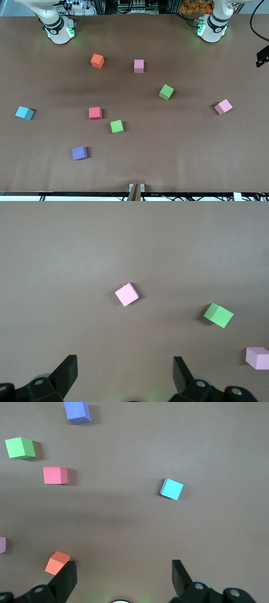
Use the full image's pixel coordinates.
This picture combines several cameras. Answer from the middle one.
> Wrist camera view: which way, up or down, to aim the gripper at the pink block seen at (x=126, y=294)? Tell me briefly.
Should be up.
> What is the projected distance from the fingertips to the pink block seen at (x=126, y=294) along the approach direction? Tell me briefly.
Roughly 15.8 inches ahead of the tips.
